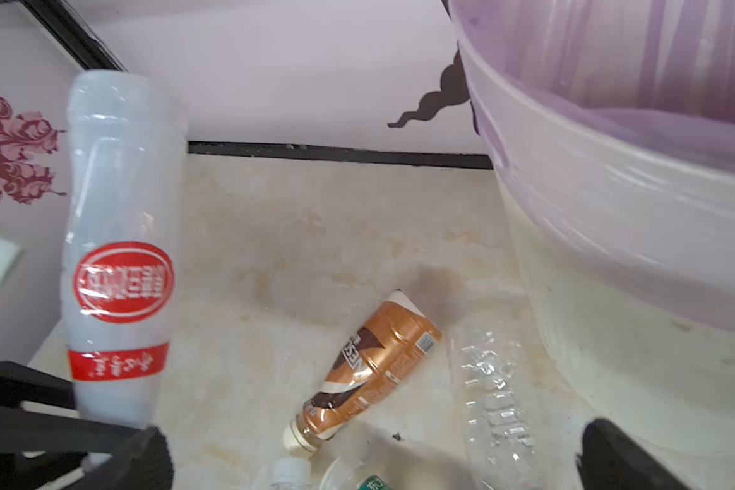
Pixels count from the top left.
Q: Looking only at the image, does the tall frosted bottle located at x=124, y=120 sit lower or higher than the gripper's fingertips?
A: Higher
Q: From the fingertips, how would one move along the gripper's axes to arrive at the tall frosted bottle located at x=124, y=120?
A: Left 12.0 centimeters / up 2.7 centimeters / forward 14.3 centimeters
